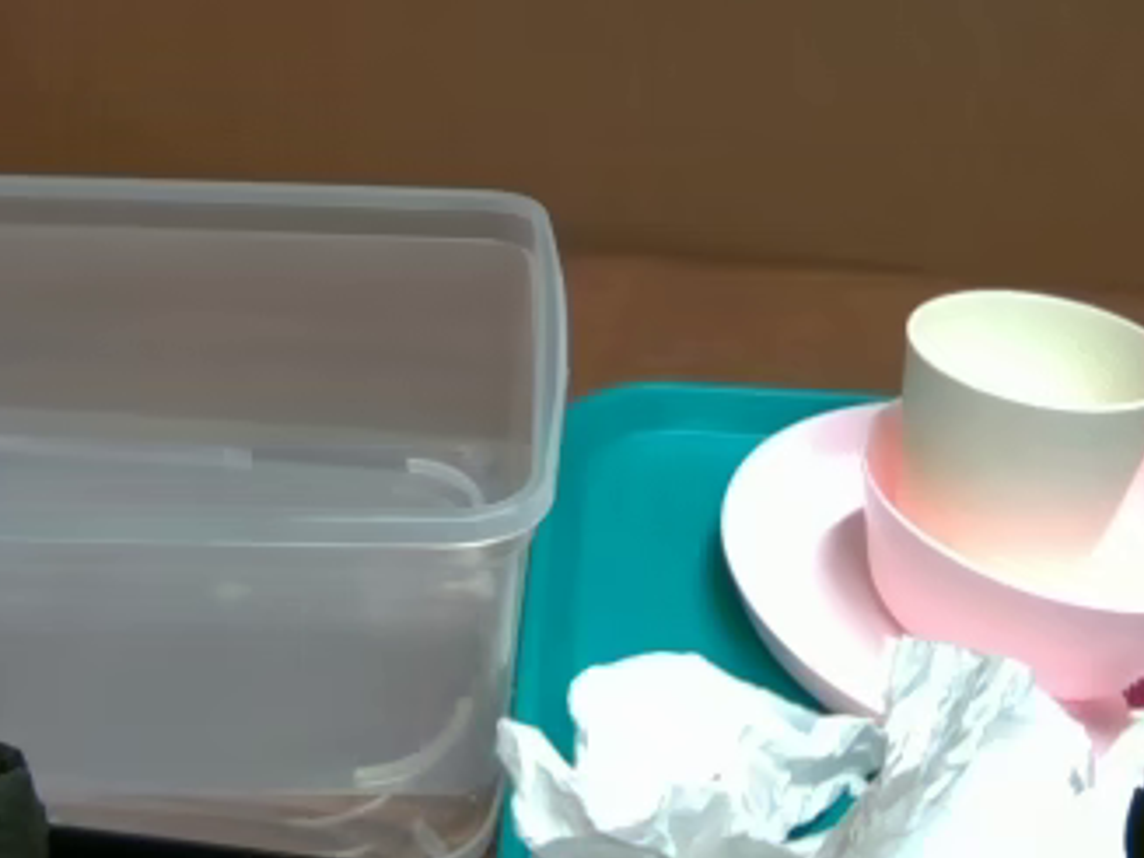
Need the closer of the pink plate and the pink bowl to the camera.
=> pink bowl
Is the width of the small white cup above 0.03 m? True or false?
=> True.
